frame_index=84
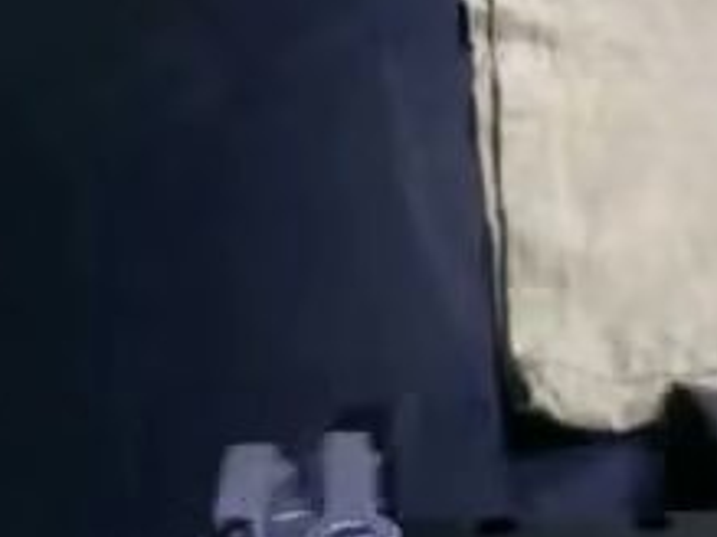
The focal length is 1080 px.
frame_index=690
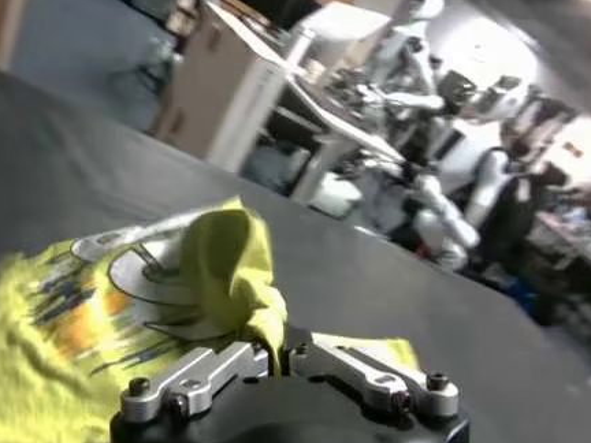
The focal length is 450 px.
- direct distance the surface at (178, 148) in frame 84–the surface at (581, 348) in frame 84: 5.3 in
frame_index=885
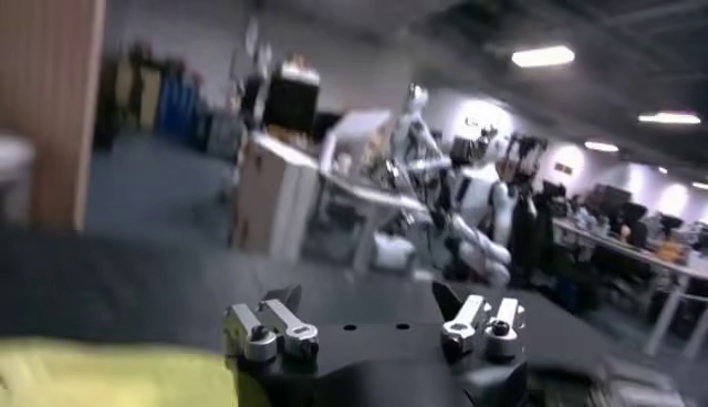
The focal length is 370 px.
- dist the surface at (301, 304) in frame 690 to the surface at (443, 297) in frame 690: 15.6 in
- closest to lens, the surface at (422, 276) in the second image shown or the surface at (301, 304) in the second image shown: the surface at (301, 304) in the second image shown
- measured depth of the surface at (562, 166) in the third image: 218.6 in
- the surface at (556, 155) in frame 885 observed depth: 217.8 in
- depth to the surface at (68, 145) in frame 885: 45.3 in
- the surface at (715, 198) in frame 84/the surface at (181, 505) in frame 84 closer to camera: the surface at (181, 505) in frame 84
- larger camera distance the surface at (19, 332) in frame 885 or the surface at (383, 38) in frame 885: the surface at (383, 38) in frame 885
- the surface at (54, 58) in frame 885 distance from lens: 43.4 in
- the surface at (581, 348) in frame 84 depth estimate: 9.7 in
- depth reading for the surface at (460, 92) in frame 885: 222.7 in
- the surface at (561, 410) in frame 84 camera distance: 9.2 in
